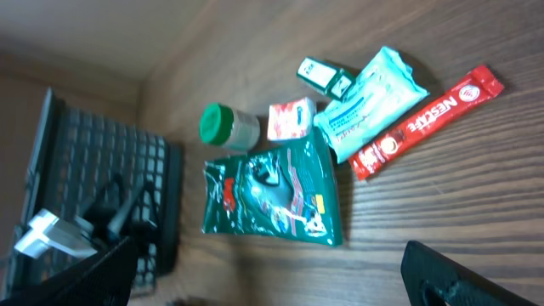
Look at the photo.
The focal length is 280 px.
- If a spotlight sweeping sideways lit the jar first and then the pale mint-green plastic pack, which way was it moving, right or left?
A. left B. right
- B
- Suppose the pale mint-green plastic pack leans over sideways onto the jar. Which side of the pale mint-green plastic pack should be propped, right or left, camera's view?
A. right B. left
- B
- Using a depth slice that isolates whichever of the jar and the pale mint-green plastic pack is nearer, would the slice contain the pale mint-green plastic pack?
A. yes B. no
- A
